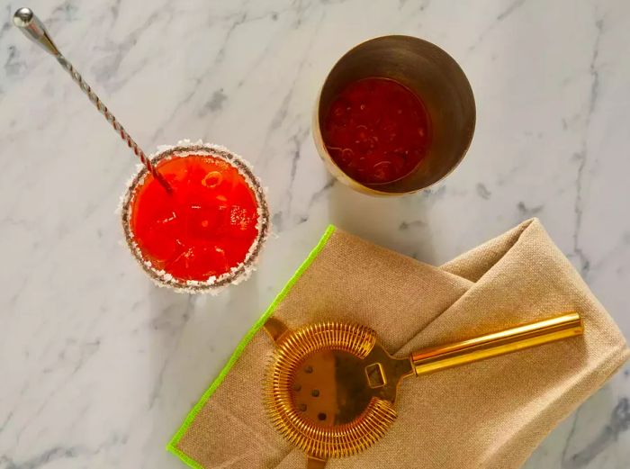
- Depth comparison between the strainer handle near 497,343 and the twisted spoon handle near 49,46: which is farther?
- the strainer handle
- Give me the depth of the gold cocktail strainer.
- 56.4cm
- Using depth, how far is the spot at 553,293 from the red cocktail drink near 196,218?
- 21.9cm
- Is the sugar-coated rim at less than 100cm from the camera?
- yes
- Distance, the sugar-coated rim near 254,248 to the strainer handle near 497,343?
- 15.8cm
